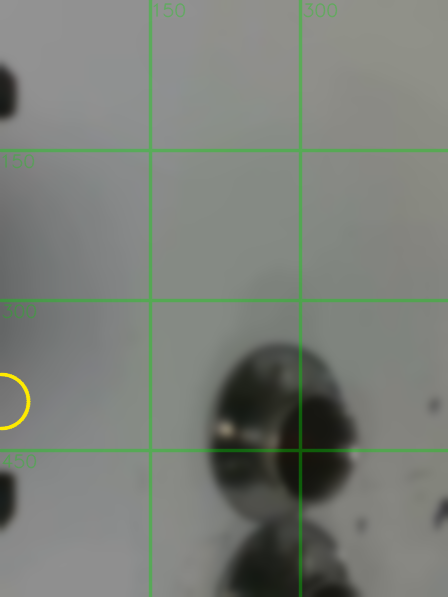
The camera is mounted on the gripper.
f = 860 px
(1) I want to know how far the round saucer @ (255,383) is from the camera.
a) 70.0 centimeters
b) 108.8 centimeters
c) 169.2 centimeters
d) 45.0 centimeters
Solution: d) 45.0 centimeters
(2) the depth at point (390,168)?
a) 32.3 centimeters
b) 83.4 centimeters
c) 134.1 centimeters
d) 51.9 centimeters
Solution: d) 51.9 centimeters
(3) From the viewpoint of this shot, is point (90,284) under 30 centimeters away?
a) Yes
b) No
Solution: b) No
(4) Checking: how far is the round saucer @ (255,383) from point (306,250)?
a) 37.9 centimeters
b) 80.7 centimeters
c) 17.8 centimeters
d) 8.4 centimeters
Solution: d) 8.4 centimeters
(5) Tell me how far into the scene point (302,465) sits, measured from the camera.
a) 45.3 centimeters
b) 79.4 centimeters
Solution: a) 45.3 centimeters
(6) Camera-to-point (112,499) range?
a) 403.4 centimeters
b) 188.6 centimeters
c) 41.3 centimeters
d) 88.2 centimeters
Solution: c) 41.3 centimeters
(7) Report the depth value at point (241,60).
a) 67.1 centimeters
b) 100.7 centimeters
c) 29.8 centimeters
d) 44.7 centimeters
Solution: d) 44.7 centimeters
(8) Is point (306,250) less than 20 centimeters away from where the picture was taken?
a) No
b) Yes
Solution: a) No
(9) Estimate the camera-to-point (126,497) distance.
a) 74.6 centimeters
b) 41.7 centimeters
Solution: b) 41.7 centimeters
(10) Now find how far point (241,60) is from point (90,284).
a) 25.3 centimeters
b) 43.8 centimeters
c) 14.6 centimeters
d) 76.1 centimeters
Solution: c) 14.6 centimeters
